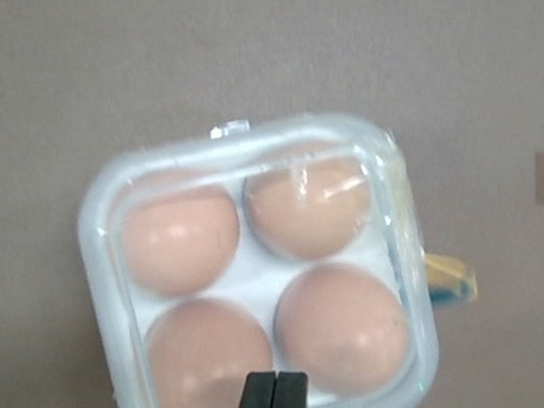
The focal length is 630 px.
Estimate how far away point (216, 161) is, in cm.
20.9
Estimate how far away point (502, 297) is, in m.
0.266
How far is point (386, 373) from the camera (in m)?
0.200
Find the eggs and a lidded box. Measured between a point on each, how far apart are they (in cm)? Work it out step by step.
Eggs: pixel (344, 327), depth ≈ 19.9 cm
Lidded box: pixel (261, 289), depth ≈ 21.1 cm
Difference in the image plane ≈ 2.9 cm
Depth difference = 21.1 - 19.9 = 1.2 cm
Distance = sqrt(difference in the image plane^2 + depth difference^2) = sqrt(2.9^2 + 1.2^2) = 3.1 cm
